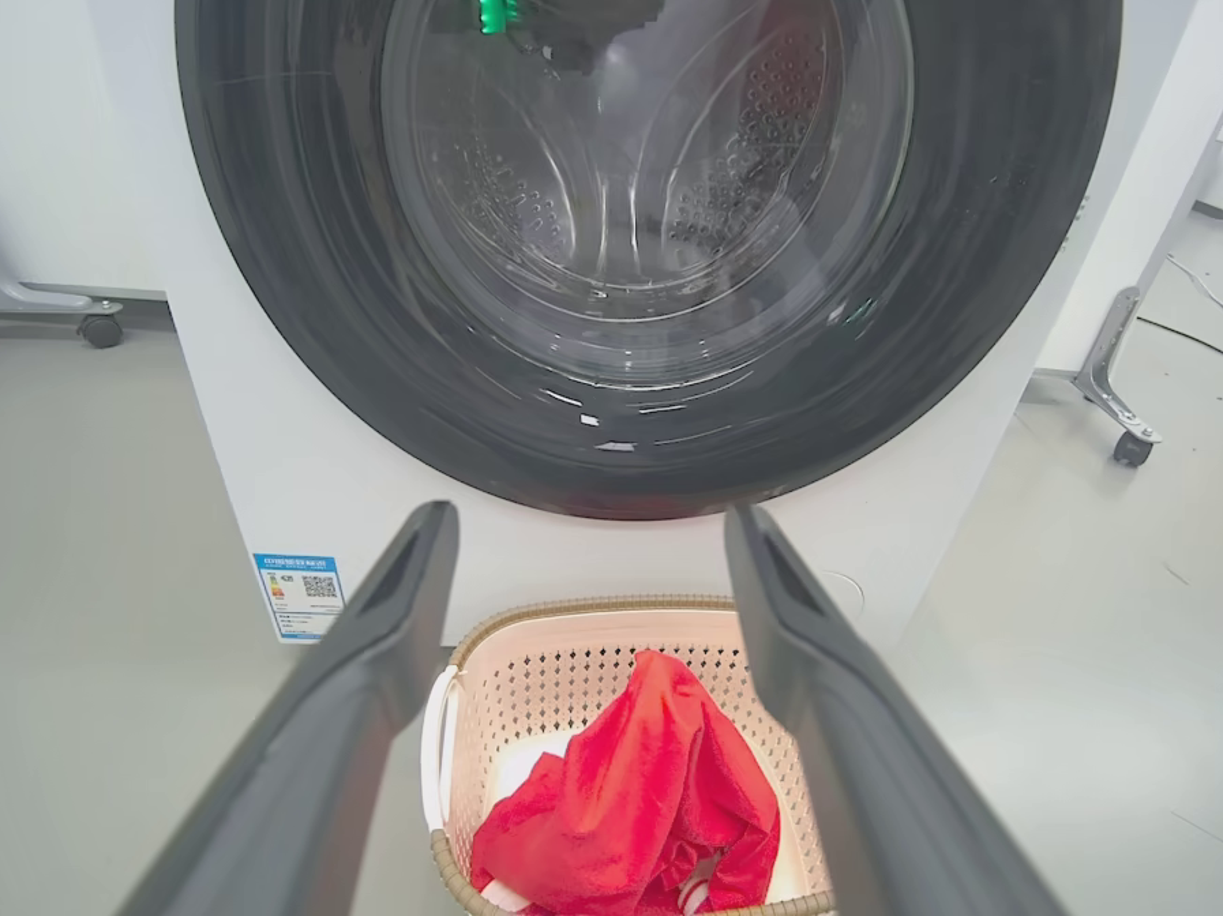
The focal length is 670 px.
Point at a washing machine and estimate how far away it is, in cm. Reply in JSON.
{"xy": [612, 198], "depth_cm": 43.1}
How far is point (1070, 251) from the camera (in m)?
0.409
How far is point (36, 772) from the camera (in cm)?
49.6
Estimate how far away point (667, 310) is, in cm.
46.4
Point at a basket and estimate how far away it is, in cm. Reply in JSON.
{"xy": [540, 668], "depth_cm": 50.6}
